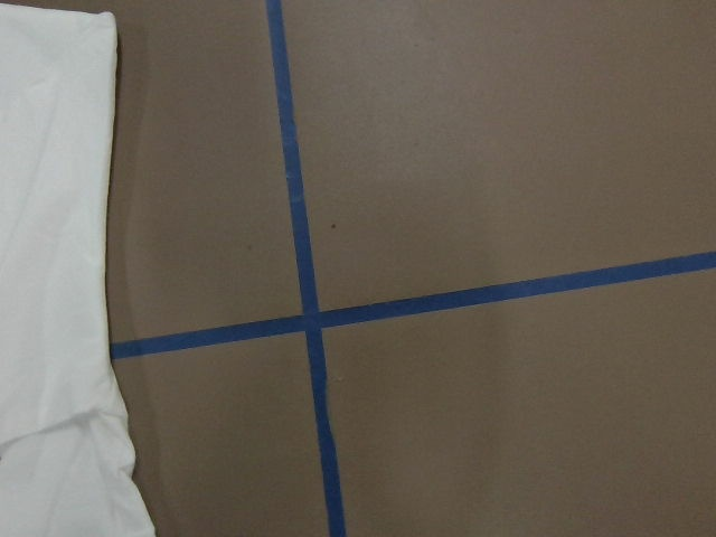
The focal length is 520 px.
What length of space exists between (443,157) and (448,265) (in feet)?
0.228

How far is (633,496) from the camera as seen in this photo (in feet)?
0.988

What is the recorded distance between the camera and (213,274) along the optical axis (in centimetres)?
32.5

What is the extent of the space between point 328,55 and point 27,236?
225 mm

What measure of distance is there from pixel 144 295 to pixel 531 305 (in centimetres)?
24.0

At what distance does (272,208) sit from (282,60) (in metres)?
0.099

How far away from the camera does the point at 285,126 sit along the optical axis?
13.17 inches

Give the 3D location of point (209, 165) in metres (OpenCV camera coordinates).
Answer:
(-0.096, -0.066, 0.334)

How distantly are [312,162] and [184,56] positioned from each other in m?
0.114

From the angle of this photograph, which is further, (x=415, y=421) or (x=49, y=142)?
(x=49, y=142)

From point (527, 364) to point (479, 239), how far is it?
0.081 meters

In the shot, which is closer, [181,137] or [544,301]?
[544,301]

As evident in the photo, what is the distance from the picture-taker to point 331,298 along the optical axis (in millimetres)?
321

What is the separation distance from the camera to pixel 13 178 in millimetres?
334

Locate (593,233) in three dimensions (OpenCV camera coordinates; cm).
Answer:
(14.5, -2.1, 32.0)

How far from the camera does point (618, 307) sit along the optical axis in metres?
0.314

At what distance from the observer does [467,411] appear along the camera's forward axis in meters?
0.310

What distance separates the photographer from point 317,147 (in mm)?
332

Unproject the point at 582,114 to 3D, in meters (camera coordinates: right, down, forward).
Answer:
(0.142, -0.097, 0.328)

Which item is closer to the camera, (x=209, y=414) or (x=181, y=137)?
(x=209, y=414)

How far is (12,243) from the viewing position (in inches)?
12.91
